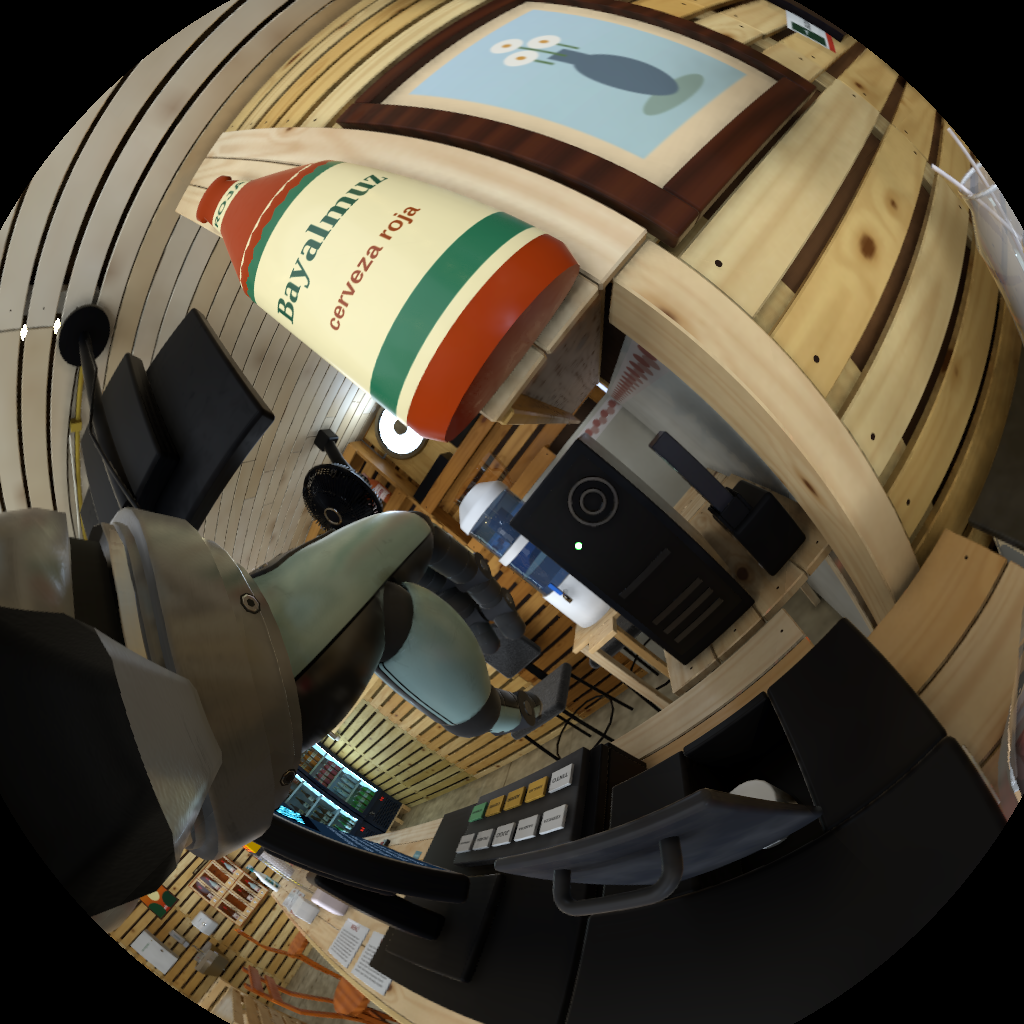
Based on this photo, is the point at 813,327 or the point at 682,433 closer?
the point at 813,327

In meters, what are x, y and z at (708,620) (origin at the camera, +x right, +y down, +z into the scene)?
(0.343, 0.190, 0.530)

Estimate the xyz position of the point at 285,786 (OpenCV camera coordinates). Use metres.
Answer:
(-0.038, 0.046, 0.037)

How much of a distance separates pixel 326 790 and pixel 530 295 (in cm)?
509.0

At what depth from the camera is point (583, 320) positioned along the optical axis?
1.644ft

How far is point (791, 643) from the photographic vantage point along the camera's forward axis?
1.215ft

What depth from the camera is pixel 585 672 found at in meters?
2.253

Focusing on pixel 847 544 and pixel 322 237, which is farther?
pixel 847 544

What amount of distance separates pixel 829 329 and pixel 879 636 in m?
0.348

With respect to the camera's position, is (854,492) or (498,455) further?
(498,455)

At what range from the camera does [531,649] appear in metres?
2.001

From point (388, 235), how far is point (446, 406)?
0.152 meters

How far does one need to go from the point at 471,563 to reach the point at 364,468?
2341mm

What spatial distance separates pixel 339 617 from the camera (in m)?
0.063

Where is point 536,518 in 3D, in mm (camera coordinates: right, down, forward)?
(39, 10, 558)

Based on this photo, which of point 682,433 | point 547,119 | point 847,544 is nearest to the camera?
point 547,119

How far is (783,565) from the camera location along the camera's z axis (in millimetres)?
486

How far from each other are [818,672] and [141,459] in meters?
0.818

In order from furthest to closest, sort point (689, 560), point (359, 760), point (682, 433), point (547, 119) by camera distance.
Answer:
1. point (359, 760)
2. point (682, 433)
3. point (689, 560)
4. point (547, 119)

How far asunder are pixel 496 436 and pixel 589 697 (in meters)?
1.938

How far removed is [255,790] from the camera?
0.092 feet

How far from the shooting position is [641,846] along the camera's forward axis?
0.276 ft

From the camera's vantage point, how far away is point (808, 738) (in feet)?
0.509
